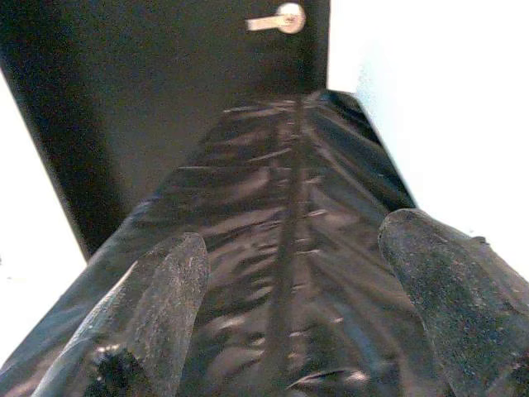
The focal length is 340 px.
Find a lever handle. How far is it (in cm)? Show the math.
Position in the image: (277, 19)
Endpoints: (254, 18), (305, 18)
Size in the image = 305 - 254 = 51 px
Real size: about 12.3 cm
Depth = focal length * real size / size in the image = 340 * 12.3 / 51 = 82.0 cm
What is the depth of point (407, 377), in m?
0.182
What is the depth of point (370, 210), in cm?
31.9
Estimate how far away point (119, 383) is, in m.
0.058
